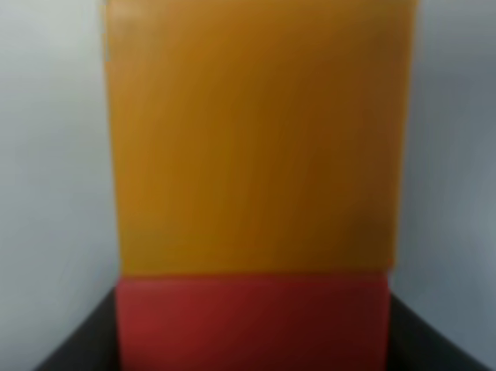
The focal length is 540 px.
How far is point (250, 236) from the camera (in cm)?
9.2
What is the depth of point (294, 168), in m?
0.090
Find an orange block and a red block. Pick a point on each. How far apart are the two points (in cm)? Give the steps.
Orange block: pixel (257, 125), depth ~ 8.8 cm
Red block: pixel (254, 317), depth ~ 9.3 cm
Gap across the image ~ 3.3 cm
Depth gap = 9.3 - 8.8 = 0.5 cm
Straight-line distance = sqrt(gap across the image**2 + depth gap**2) = sqrt(3.3**2 + 0.5**2) = 3.3 cm
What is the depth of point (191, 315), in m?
0.094
